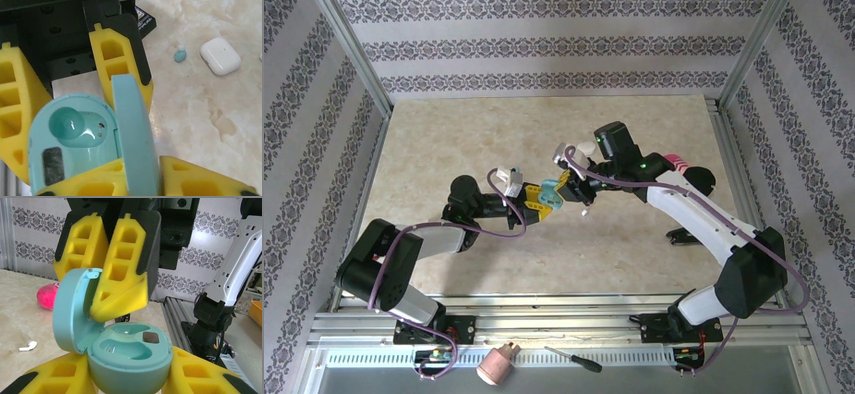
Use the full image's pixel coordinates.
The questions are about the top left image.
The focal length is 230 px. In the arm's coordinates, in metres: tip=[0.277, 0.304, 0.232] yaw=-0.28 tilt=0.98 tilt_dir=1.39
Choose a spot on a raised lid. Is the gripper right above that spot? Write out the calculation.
Raised lid: pixel (135, 137)
Where the gripper would land: (147, 167)
Gap right in the picture ≈ 0.001 m
Gap up in the picture ≈ 0.002 m
Picture right, in the arm's axes = (cos(yaw), sin(yaw)) = (cos(-0.28), sin(-0.28)) = (0.961, -0.276)
Picture up, in the arm's axes = (-sin(yaw), cos(yaw)) = (0.276, 0.961)
Move = gap right × picture right + gap up × picture up = 0.001 × (0.961, -0.276) + 0.002 × (0.276, 0.961) = (0.002, 0.002) m
Target = tip + move = (0.277, 0.304) + (0.002, 0.002) = (0.279, 0.306) m
Distance to move = √(0.002² + 0.002²) = 0.003 m
Lined up (within 0.02 m)? 0.003 < 0.02, so yes
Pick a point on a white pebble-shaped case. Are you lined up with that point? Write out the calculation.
White pebble-shaped case: pixel (220, 55)
Where the gripper would land: (147, 167)
Gap right in the picture ≈ 0.084 m
Gap up in the picture ≈ 0.185 m
Picture right, in the arm's axes = (cos(yaw), sin(yaw)) = (cos(-0.28), sin(-0.28)) = (0.961, -0.276)
Picture up, in the arm's axes = (-sin(yaw), cos(yaw)) = (0.276, 0.961)
Move = gap right × picture right + gap up × picture up = 0.084 × (0.961, -0.276) + 0.185 × (0.276, 0.961) = (0.132, 0.155) m
Target = tip + move = (0.277, 0.304) + (0.132, 0.155) = (0.409, 0.459) m
Distance to move = √(0.132² + 0.155²) = 0.204 m
Lined up (within 0.02 m)? 0.204 ≥ 0.02, so no
